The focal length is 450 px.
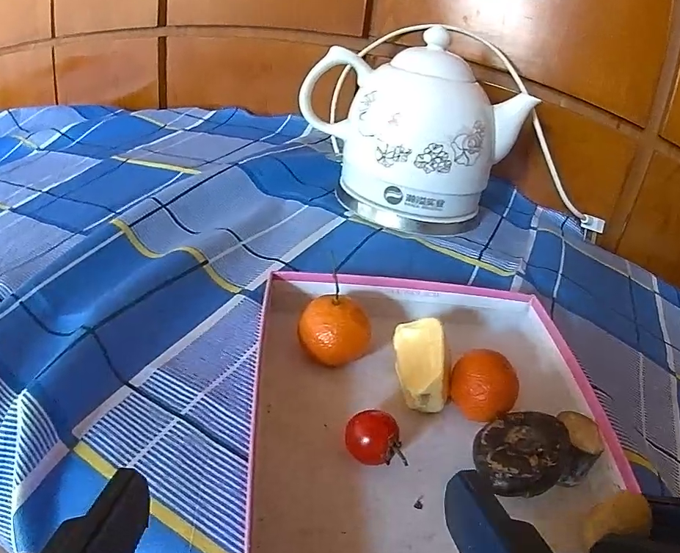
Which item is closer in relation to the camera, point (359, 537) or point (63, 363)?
point (359, 537)

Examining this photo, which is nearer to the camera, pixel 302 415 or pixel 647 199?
pixel 302 415

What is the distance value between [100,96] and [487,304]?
34.93 inches

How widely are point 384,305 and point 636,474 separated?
0.193 meters

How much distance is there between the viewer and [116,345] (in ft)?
0.755

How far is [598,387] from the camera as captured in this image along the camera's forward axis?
280 mm

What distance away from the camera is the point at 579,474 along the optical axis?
198 millimetres

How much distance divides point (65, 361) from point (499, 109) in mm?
425

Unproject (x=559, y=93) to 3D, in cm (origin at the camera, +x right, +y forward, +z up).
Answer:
(27.6, 48.7, 23.8)

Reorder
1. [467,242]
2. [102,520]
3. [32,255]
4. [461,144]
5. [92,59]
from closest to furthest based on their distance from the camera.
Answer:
[102,520]
[32,255]
[461,144]
[467,242]
[92,59]

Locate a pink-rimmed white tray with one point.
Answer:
(264, 427)

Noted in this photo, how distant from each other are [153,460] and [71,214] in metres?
0.312

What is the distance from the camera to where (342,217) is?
16.96 inches

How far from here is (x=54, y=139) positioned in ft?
1.921

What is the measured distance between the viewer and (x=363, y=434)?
19.3 centimetres

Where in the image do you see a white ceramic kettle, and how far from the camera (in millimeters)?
[417, 133], 383 millimeters

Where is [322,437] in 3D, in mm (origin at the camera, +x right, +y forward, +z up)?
(-8, 212, -79)

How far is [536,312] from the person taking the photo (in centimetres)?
29.5

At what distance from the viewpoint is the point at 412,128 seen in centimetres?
38.3
